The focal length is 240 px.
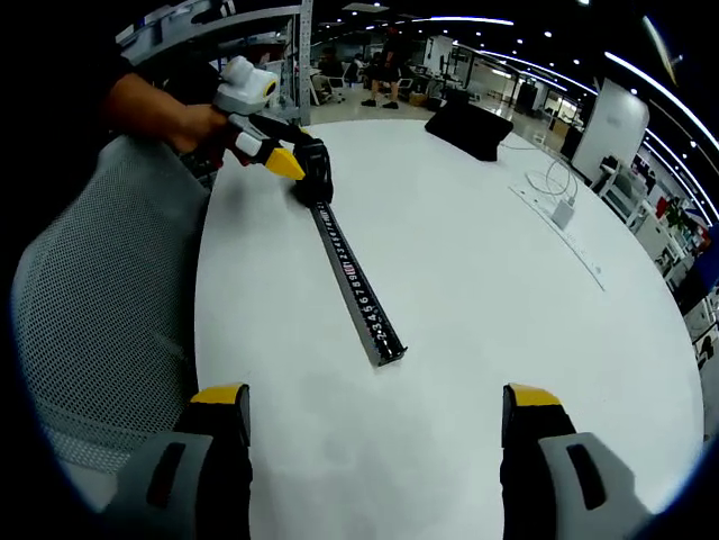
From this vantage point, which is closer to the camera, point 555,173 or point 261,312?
point 261,312

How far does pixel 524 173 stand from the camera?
497mm

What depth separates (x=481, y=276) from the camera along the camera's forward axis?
0.872 ft

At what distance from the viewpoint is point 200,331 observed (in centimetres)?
19.7

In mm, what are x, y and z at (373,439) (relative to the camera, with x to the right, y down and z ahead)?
(4, 128, 157)

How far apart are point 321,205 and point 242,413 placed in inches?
11.28

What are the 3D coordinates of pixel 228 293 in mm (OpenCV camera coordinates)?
(-152, 18, 228)

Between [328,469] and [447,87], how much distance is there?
569.8cm

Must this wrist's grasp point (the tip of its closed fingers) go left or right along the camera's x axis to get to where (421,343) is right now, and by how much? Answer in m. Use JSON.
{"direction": "right", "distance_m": 0.045}

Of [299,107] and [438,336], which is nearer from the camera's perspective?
[438,336]

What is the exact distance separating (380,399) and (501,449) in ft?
0.41

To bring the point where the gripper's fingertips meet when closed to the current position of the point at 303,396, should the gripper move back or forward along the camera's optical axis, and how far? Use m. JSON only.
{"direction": "forward", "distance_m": 0.049}

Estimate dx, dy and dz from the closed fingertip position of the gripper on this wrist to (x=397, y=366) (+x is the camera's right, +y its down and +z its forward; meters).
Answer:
(0.021, 0.016, 0.072)

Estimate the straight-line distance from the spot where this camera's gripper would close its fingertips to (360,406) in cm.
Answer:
6.6

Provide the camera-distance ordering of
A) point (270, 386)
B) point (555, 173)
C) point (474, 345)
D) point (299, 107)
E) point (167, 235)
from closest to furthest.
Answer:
1. point (270, 386)
2. point (474, 345)
3. point (167, 235)
4. point (555, 173)
5. point (299, 107)

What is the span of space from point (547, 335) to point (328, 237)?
28.7 centimetres

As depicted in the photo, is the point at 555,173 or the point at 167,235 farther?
the point at 555,173

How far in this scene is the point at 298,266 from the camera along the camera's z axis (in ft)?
0.84

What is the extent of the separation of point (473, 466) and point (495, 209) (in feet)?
1.24

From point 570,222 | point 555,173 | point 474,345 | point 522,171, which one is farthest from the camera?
point 555,173

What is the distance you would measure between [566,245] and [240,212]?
0.56 metres

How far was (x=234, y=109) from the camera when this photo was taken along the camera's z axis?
0.21m

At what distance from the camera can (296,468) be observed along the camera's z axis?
136 millimetres

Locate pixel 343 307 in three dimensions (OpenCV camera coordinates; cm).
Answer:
(-2.5, 3.0, 22.9)

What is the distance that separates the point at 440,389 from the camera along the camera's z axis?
0.18 meters

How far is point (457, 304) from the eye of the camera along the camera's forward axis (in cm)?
24.0

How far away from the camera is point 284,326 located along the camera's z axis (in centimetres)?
21.2
